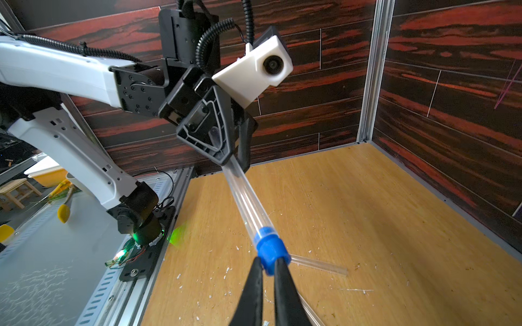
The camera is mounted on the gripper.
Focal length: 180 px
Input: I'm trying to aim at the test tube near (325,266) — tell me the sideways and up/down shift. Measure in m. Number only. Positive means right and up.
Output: 0.122, -0.257
